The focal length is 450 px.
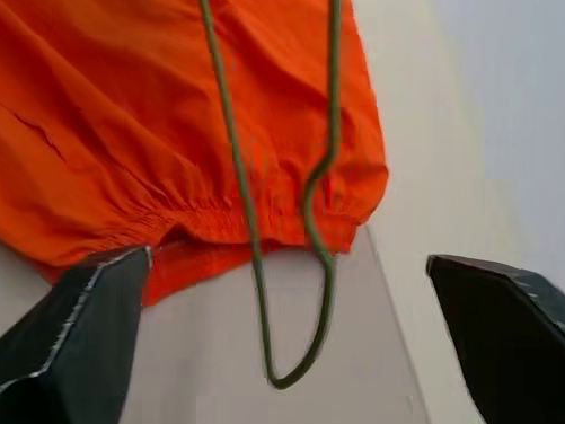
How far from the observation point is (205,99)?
0.874ft

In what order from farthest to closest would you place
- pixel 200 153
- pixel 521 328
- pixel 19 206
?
pixel 200 153 > pixel 19 206 > pixel 521 328

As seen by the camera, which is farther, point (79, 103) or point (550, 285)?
point (79, 103)

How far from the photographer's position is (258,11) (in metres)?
0.348

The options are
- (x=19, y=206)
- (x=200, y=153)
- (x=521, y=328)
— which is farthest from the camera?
(x=200, y=153)

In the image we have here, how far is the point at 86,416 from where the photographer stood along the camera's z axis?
2.45 inches

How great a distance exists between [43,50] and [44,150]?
2.05 inches

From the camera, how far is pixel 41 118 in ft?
0.690

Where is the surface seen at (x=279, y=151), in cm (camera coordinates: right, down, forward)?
(-0.3, -4.2, 31.4)

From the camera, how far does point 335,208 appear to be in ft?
1.049

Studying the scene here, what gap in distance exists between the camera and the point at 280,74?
32.9 centimetres

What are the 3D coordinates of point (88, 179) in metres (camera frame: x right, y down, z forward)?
(-0.093, -0.015, 0.210)

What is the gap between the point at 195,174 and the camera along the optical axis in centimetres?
24.4

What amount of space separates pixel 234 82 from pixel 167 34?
55 millimetres

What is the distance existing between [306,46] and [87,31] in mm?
181

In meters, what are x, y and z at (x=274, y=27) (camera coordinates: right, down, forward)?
(-0.006, -0.144, 0.353)

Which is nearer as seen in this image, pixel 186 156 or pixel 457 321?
pixel 457 321

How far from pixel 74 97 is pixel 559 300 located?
0.217 metres

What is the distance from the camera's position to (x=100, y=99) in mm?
222

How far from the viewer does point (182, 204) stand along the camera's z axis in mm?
234

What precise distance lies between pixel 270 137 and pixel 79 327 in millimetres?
266

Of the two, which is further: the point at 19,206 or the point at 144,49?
the point at 144,49

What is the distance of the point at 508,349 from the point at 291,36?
0.332 metres
